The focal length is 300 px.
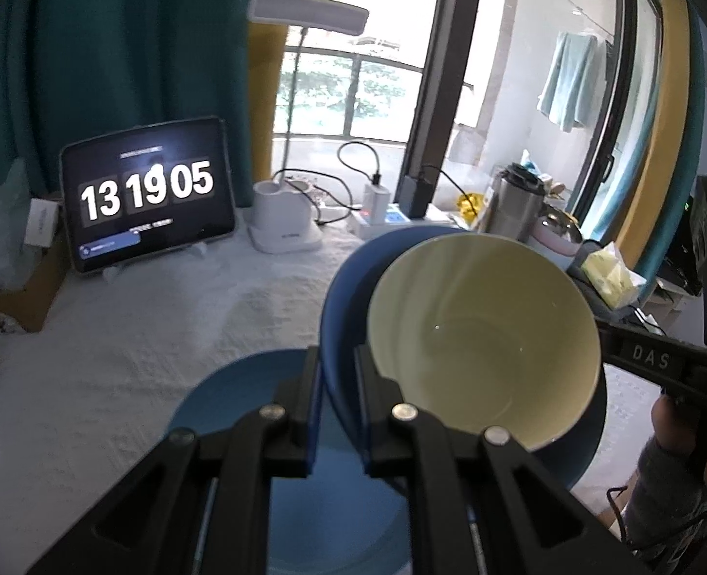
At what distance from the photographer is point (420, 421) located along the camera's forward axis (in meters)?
0.076

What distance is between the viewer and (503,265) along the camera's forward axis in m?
0.160

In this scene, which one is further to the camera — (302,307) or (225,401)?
(302,307)

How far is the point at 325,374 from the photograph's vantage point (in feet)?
0.361

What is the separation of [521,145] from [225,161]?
269.0cm

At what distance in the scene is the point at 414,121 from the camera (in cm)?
58.7

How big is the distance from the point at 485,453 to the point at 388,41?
2.286m

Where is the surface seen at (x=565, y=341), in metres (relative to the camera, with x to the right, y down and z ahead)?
(0.119, 0.031, 0.135)

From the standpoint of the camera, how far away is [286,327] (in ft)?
1.013

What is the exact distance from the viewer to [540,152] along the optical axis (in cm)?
202.9

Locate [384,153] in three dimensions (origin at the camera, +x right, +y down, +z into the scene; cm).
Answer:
(23.6, -97.9, 202.0)

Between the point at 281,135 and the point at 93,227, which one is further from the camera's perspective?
the point at 281,135

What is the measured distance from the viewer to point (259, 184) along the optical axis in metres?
0.406

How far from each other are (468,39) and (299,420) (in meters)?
0.699

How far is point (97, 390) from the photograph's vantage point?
0.189m

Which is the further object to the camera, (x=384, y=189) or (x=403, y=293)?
(x=384, y=189)

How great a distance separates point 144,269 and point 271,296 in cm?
18.1
